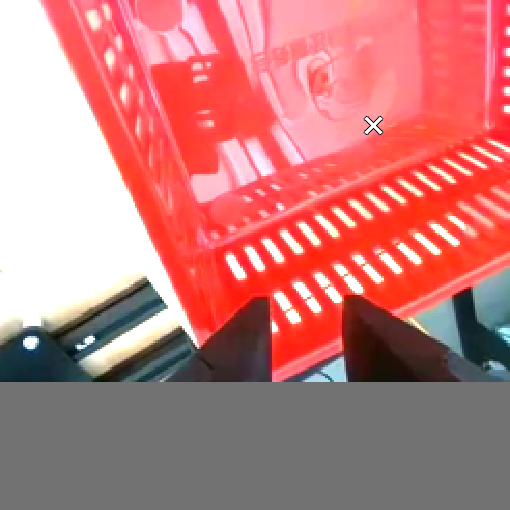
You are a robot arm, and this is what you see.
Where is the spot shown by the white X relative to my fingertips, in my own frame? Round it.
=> 6 centimetres right, 3 centimetres up, 19 centimetres forward
